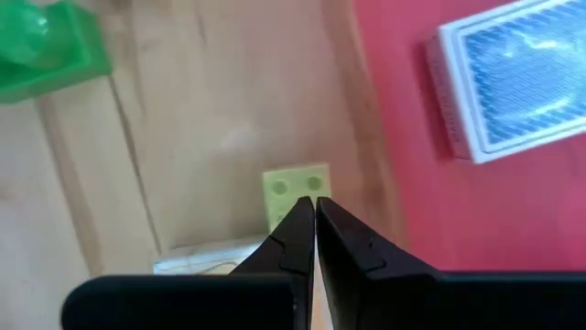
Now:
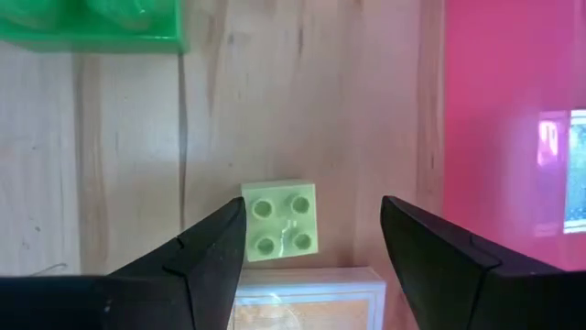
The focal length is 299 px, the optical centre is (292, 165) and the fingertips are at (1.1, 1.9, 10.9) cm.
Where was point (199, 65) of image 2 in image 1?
[125, 79]
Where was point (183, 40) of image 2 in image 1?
[101, 62]
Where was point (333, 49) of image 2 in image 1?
[234, 28]
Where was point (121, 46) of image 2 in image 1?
[57, 83]
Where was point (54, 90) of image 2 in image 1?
[30, 130]
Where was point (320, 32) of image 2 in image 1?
[217, 16]
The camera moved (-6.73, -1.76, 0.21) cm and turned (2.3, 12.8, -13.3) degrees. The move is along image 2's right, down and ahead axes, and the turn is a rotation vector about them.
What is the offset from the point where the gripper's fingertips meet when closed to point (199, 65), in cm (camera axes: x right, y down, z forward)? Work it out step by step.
In image 1: (125, 79)
Lens distortion: small
Without the rotation = (125, 79) rotated by (-2.3, -12.8, 13.3) degrees = (56, 29)
Disparity in x = 56 - 199 = -143 px
Pixels from centre = 56 - 292 = -236 px
Depth = (focal length · move right - pixels from centre · move ahead) / disparity = (299 · (-6.73) - (-236) · 0.21) / (-143) = (-2012.27 - (-49.56)) / (-143) = -1962.71 / (-143) = 13.7 cm
Right of the camera = (x - centre x) · depth / focal length = (199 - 292) · 13.7 / 299 = -4.3 cm
Down from the camera = (y - centre y) · depth / focal length = (65 - 165) · 13.7 / 299 = -4.6 cm
Offset = (right, down, depth) - fingertips = (-4.3, -4.6, 13.7) - (1.1, 1.9, 10.9) = (-5.4, -6.5, 2.8) cm
Between the fingers? no
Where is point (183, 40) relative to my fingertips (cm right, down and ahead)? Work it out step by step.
In image 1: (101, 62)
Lens distortion: small
Without the rotation = (101, 62) rotated by (-2.3, -12.8, 13.3) degrees = (30, 2)
Disparity in x = 30 - 183 = -153 px
Pixels from centre = 30 - 292 = -262 px
Depth = (focal length · move right - pixels from centre · move ahead) / disparity = (299 · (-6.73) - (-262) · 0.21) / (-153) = (-2012.27 - (-55.02)) / (-153) = -1957.25 / (-153) = 12.8 cm
Right of the camera = (x - centre x) · depth / focal length = (183 - 292) · 12.8 / 299 = -4.7 cm
Down from the camera = (y - centre y) · depth / focal length = (40 - 165) · 12.8 / 299 = -5.4 cm
Offset = (right, down, depth) - fingertips = (-4.7, -5.4, 12.8) - (1.1, 1.9, 10.9) = (-5.8, -7.3, 1.9) cm
Between the fingers? no
